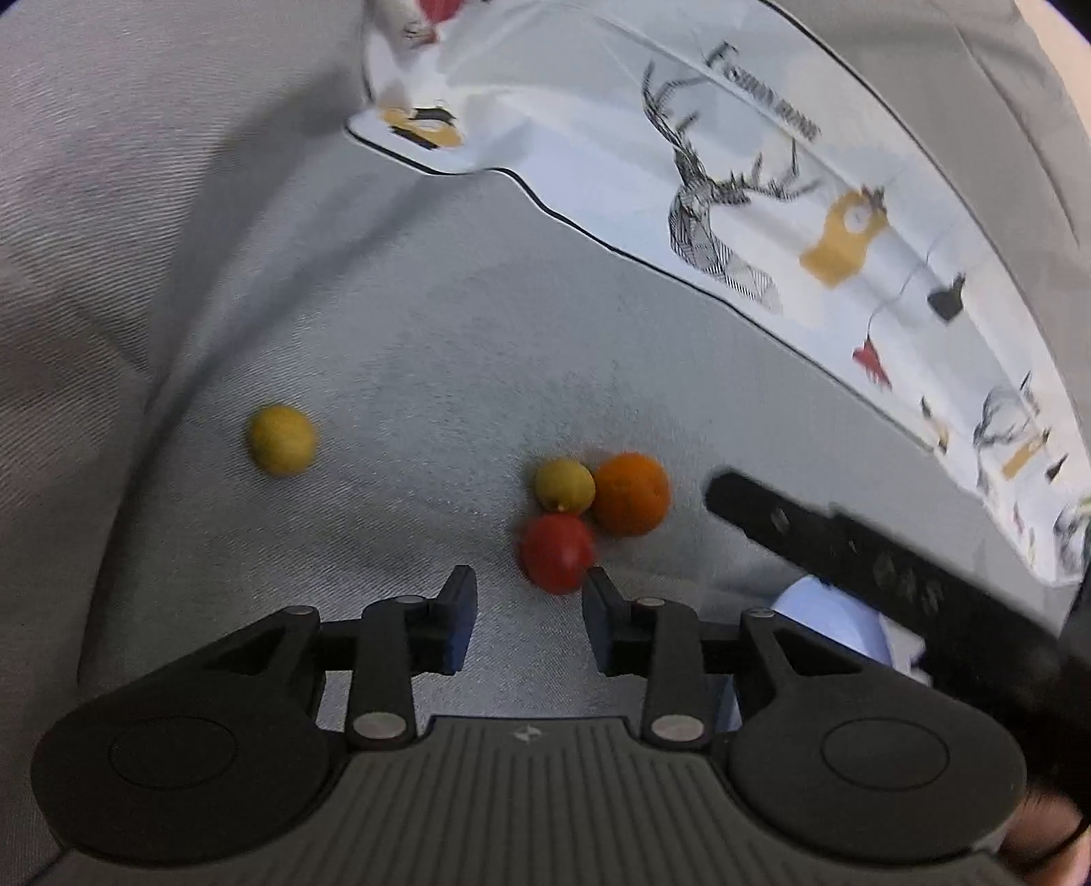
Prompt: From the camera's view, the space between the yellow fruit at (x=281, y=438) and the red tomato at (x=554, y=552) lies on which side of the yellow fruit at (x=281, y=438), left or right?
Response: right

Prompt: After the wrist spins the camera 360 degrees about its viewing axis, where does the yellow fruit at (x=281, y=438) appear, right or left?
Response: left

